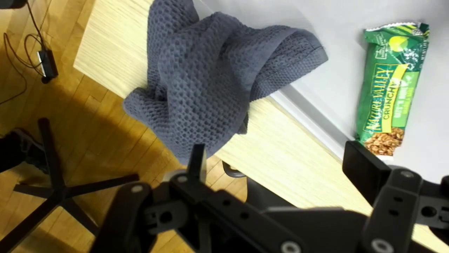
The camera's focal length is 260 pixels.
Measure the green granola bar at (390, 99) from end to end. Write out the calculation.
Real size ≈ 12.5 cm
Endpoints: (386, 155), (397, 23)
Apparent size = √((397 − 386)² + (155 − 23)²) = 132 px
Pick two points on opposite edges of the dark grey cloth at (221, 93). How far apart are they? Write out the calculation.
Real size ≈ 11.8 cm
Endpoints: (206, 148), (241, 23)
Apparent size = √((241 − 206)² + (148 − 23)²) = 130 px
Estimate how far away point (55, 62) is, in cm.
110.3
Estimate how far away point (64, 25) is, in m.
1.030
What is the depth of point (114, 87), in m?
0.297
